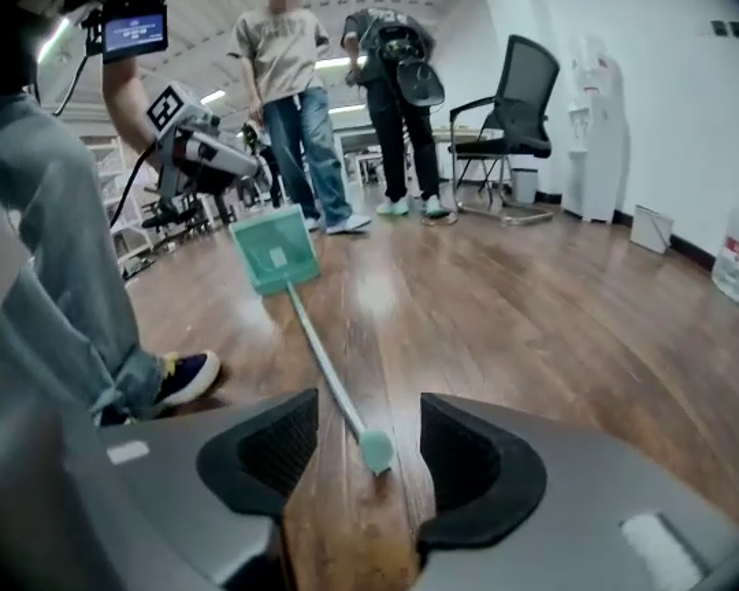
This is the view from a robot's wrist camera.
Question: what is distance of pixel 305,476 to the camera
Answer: 0.201 meters.

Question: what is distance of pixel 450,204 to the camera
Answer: 1.374 meters.

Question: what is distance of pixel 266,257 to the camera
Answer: 0.599 meters.

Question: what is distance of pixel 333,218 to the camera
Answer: 1.035 meters.

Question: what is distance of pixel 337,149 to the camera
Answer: 1.469 meters.

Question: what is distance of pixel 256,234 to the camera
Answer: 0.558 meters.

